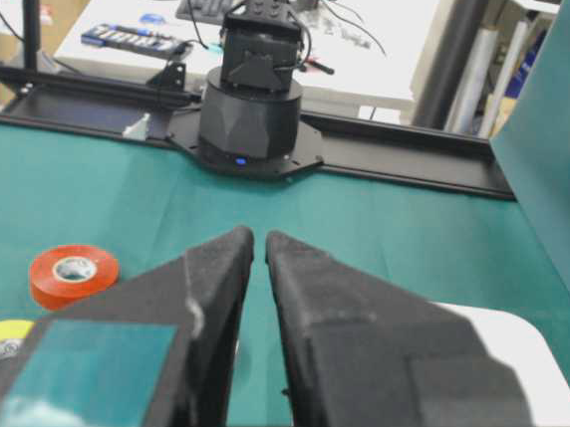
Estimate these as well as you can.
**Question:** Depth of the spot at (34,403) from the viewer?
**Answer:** 0.076m.

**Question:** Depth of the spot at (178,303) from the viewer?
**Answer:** 0.096m.

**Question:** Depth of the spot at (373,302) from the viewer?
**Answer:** 0.098m.

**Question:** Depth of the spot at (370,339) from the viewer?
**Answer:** 0.084m.

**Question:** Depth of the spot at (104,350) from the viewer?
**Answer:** 0.079m.

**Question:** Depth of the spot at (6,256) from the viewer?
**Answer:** 0.587m.

